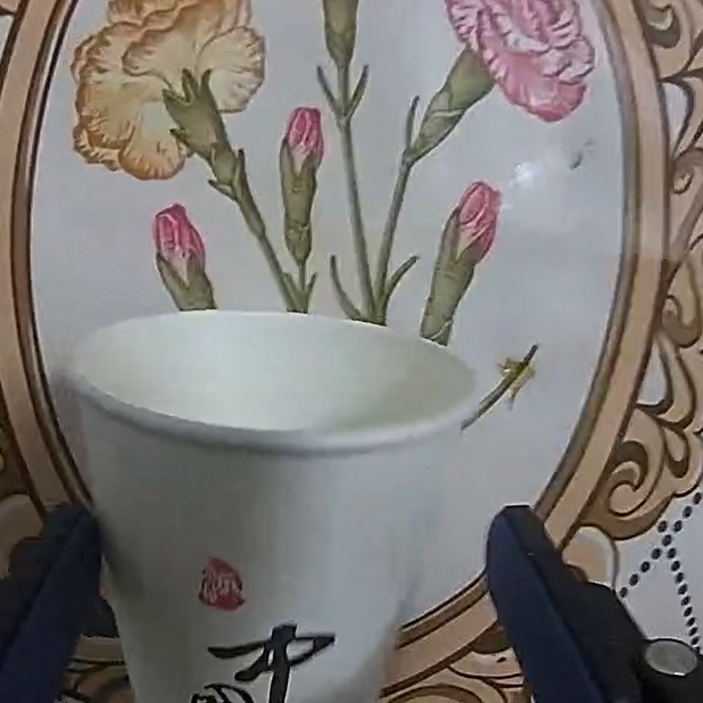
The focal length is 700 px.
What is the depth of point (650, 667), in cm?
7.1
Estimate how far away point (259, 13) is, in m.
0.150
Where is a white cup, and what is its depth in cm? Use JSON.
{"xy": [262, 457], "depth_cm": 9.1}
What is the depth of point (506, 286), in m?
0.160
